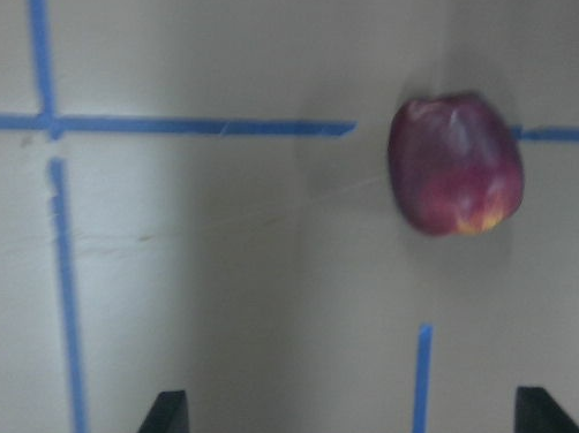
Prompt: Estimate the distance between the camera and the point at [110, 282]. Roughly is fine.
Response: Depth: 35 centimetres.

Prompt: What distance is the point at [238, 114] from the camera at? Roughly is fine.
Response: 33 centimetres or so.

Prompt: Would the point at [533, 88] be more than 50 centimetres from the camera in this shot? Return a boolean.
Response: False

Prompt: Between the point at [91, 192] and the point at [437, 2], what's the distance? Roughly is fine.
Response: About 24 centimetres, straight-line.

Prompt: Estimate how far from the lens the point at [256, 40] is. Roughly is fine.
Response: Around 32 centimetres.

